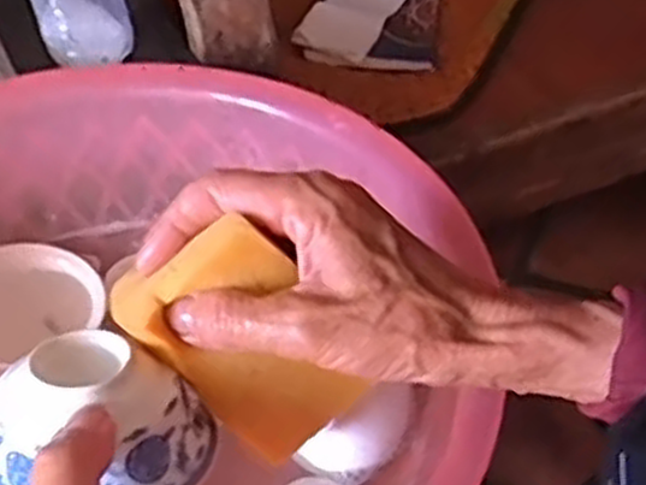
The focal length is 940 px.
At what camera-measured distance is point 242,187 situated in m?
0.350

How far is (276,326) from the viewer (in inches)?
13.13

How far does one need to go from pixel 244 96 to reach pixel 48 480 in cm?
31.1

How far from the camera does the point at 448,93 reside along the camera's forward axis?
1036mm

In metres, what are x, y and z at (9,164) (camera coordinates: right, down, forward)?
(-0.187, -0.045, 0.585)

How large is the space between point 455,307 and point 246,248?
3.11 inches

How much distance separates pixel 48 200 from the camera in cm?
60.3

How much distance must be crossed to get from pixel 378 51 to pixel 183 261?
0.785 metres

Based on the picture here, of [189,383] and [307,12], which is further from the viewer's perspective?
[307,12]

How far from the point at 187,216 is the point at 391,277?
0.080 metres

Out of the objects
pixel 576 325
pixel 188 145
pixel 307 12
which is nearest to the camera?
pixel 576 325

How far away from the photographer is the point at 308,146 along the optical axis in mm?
549

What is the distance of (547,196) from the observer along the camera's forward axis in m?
1.110

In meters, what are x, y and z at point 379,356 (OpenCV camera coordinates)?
(0.020, 0.041, 0.334)

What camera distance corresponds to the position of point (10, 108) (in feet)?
1.877

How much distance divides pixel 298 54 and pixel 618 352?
806 mm

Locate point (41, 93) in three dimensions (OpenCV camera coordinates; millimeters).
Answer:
(-163, -85, 573)

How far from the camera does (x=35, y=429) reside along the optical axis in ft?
1.079

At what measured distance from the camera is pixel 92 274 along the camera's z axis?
0.590 metres

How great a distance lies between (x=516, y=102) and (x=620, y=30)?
0.847ft

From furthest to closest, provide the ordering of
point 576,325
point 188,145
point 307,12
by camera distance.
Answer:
point 307,12, point 188,145, point 576,325

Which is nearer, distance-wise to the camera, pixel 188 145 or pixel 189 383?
pixel 189 383
